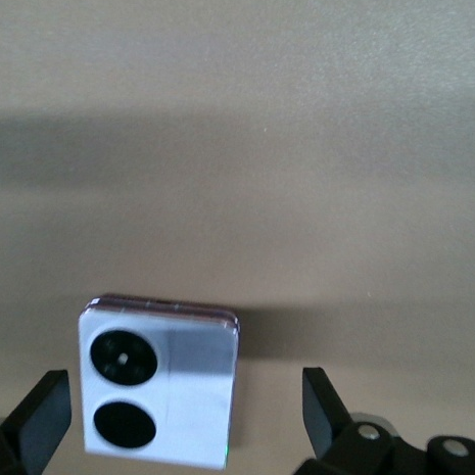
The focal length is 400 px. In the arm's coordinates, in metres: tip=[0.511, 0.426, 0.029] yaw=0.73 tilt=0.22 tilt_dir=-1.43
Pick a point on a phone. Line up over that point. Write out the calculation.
Phone: pixel (159, 358)
Going straight down, the gripper lands at: (192, 354)
Gap right in the image ≈ -0.015 m
Gap up in the image ≈ -0.002 m
Image right, in the arm's axes = (cos(yaw), sin(yaw)) = (cos(0.73), sin(0.73)) = (0.745, 0.667)
Image up, in the arm's axes = (-sin(yaw), cos(yaw)) = (-0.667, 0.745)
Move = gap right × image right + gap up × image up = -0.015 × (0.745, 0.667) + (-0.002) × (-0.667, 0.745) = (-0.010, -0.011) m
Goal = tip + move = (0.511, 0.426) + (-0.010, -0.011) = (0.501, 0.415) m
Distance to move = √((-0.010)² + (-0.011)²) = 0.015 m
Already lined up (within 0.02 m)? 0.015 < 0.02, so yes
